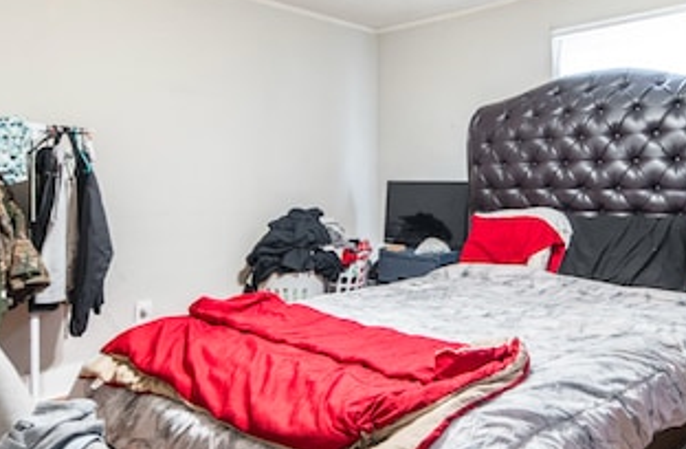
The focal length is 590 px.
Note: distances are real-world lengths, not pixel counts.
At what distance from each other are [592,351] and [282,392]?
3.00ft

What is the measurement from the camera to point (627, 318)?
2.05 metres

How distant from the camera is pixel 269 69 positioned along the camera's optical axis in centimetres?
405

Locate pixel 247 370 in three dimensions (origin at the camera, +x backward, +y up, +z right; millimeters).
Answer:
(-1640, -371, -231)

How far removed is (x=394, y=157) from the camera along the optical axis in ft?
15.0

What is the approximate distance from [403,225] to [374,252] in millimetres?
275

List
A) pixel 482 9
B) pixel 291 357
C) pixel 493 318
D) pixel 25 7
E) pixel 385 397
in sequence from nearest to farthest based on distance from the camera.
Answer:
pixel 385 397
pixel 291 357
pixel 493 318
pixel 25 7
pixel 482 9

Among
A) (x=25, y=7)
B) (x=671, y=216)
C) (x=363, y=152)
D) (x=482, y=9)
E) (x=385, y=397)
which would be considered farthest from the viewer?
(x=363, y=152)

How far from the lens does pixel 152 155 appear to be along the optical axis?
361 centimetres

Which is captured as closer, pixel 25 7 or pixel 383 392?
pixel 383 392

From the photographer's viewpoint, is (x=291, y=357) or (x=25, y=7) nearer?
(x=291, y=357)

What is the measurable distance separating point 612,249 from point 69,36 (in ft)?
9.79

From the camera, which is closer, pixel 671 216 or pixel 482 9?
pixel 671 216

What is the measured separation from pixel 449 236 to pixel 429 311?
1.58 meters

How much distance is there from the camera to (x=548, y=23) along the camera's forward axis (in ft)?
11.4

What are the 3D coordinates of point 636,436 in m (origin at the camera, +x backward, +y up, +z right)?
(-1.56, -0.57, 0.81)

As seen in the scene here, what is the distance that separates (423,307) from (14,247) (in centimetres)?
184

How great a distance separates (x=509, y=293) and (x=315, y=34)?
257 cm

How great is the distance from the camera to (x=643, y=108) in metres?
2.75

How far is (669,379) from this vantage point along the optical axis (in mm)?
1733

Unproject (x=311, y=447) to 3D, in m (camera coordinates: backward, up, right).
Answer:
(-1.31, -0.46, -0.05)

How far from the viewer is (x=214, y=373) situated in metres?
1.68

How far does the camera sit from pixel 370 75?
4.64 meters
